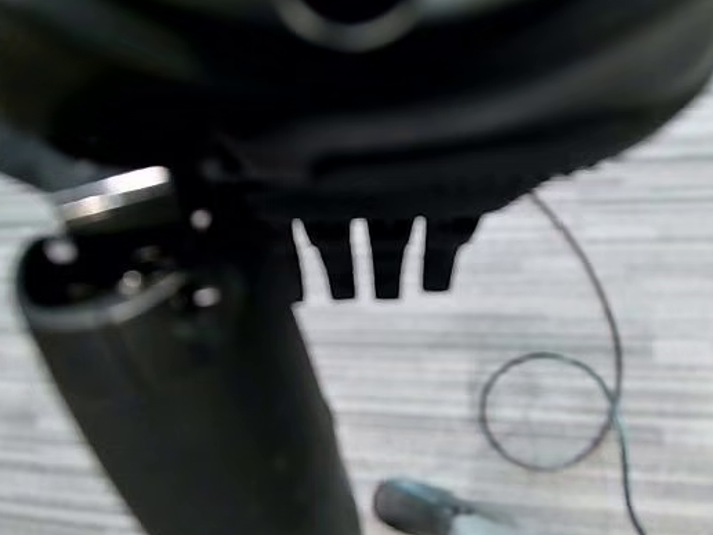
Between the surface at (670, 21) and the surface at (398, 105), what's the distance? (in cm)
~2.8cm

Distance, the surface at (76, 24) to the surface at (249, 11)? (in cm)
~1.5cm

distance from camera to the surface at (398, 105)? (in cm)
~4.8cm

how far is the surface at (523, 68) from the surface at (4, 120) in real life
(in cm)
~5.7cm

